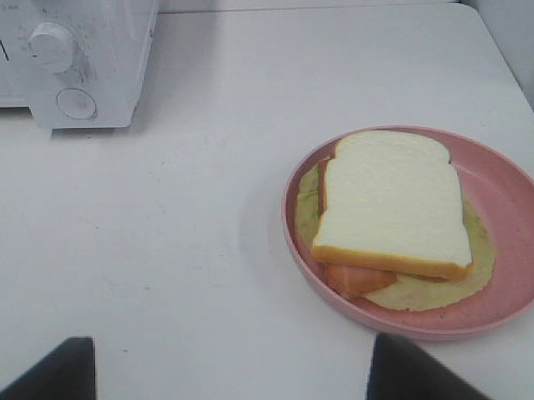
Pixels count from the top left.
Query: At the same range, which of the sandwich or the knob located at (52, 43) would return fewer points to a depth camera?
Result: the knob
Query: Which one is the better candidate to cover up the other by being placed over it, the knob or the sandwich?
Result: the sandwich
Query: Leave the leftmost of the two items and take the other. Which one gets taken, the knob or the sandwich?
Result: the sandwich
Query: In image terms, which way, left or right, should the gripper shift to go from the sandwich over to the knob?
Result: left
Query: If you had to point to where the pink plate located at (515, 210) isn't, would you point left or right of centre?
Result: left
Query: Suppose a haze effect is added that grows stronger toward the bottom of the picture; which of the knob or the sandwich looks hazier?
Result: the sandwich
